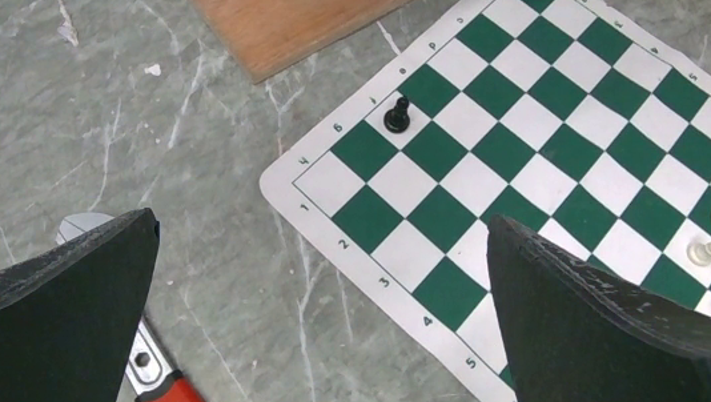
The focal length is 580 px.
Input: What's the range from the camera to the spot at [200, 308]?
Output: 371 mm
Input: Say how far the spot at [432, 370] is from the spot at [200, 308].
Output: 152 mm
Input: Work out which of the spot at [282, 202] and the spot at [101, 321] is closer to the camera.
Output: The spot at [101, 321]
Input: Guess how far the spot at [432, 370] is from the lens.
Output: 370 mm
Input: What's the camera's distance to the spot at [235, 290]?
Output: 376 mm
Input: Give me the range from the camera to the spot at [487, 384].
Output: 369 mm
